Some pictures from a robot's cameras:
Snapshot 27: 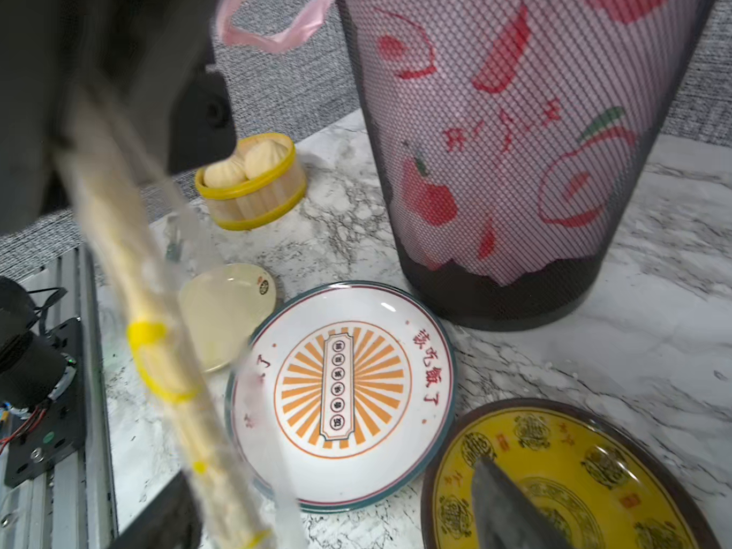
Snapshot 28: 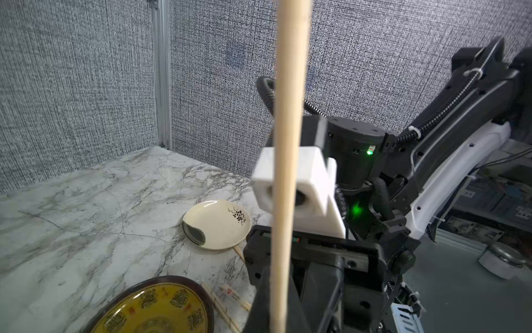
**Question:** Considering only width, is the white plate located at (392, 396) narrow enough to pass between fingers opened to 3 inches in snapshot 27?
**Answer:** No

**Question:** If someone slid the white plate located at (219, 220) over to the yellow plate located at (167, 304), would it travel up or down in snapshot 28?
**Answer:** down

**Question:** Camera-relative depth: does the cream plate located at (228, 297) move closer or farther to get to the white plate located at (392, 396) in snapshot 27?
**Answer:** closer

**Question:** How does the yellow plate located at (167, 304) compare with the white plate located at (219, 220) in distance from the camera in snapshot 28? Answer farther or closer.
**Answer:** closer

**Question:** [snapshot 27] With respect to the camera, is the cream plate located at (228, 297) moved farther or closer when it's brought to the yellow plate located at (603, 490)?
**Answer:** closer

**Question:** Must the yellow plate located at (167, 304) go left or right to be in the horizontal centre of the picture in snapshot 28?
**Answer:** right

